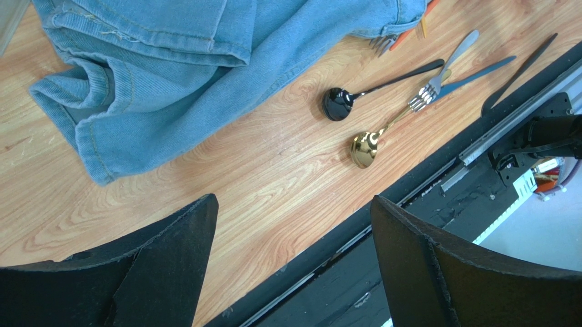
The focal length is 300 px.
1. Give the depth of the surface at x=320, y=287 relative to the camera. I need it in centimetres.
Depth: 36.9 centimetres.
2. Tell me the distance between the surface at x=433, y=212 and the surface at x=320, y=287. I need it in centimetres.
Close to 19.3 centimetres.
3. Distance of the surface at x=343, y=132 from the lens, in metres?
That's 0.369 metres.
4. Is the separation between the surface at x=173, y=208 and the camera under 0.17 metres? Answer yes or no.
no
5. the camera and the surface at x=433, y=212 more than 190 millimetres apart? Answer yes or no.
yes
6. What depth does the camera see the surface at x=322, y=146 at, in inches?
It's about 14.2 inches away.
